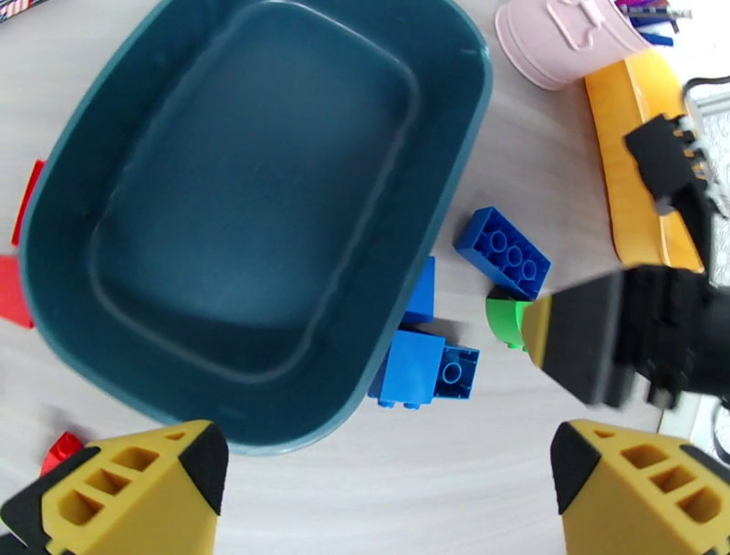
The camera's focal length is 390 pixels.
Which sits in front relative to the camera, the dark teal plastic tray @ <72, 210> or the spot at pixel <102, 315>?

The dark teal plastic tray @ <72, 210>.

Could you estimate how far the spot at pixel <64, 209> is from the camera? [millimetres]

127 mm.

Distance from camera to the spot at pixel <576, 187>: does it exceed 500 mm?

No.

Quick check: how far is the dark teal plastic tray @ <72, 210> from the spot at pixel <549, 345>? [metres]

0.234 m.

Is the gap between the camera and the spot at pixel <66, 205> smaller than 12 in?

Yes.

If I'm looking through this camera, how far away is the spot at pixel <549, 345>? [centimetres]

15.9 cm.

